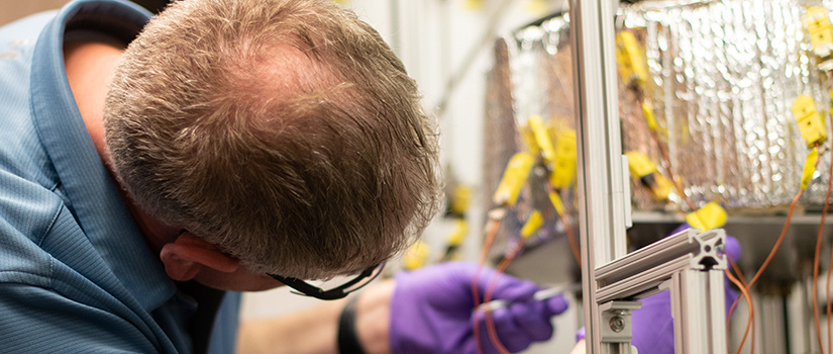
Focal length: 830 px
Question: What is the distance between the camera and the eyeglasses? Report lengths in centimeters. Digits only.
Answer: 59.7

Question: The yellow thermocouple connector near (564, 160) is how far from the camera? Report lengths in centimeters. Digits only.
Answer: 74.0

